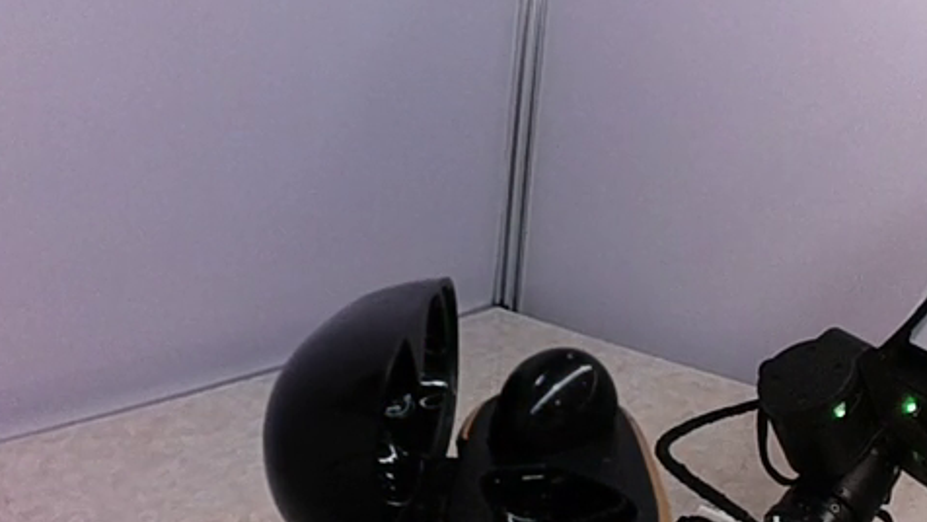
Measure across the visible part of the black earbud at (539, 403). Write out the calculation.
Actual size ~ 1.5 cm
Edge pixels: (496, 415), (613, 385)
Size in the image = sqrt((613 - 496)**2 + (415 - 385)**2) = 121 px
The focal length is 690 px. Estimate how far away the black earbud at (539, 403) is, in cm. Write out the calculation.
Distance = focal length * actual size / size in the image = 690 * 1.5 / 121 = 8.6 cm
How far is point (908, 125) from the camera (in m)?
0.725
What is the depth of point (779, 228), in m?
0.831
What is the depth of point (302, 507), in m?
0.077
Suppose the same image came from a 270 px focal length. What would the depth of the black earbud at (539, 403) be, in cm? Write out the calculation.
Distance = focal length * actual size / size in the image = 270 * 1.5 / 121 = 3.3 cm
